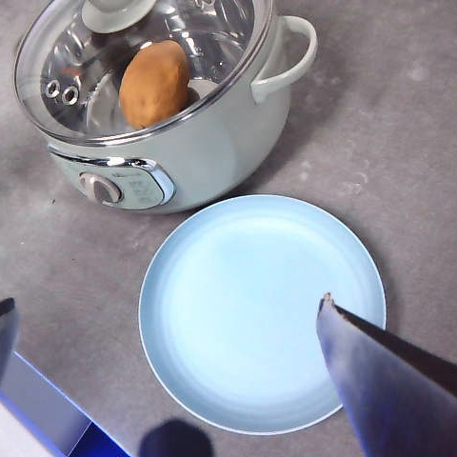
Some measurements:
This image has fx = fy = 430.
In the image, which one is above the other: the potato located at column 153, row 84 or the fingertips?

the potato located at column 153, row 84

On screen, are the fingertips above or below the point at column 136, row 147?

below

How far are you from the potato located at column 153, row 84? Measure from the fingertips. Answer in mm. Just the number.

303

